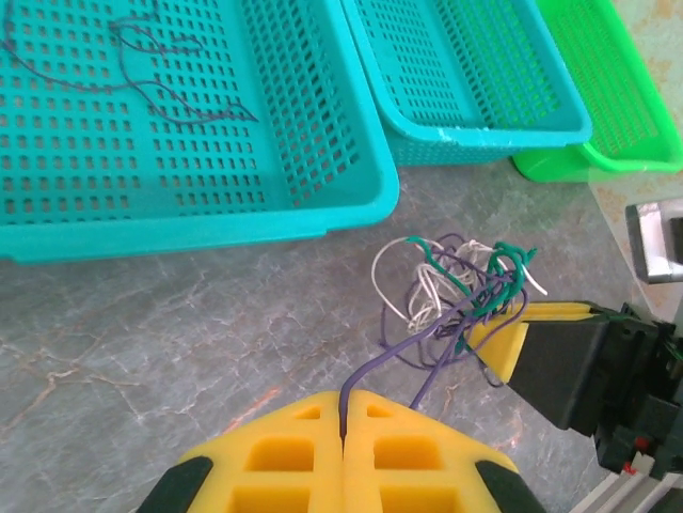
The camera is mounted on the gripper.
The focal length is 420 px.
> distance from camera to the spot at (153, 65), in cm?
33.1 centimeters
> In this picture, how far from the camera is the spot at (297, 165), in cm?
32.4 centimeters
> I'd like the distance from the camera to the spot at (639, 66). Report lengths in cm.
57.9 centimeters
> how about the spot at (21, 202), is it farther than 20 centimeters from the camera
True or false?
True
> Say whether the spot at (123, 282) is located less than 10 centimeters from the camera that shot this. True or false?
False
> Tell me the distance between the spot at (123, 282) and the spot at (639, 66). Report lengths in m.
0.699 meters
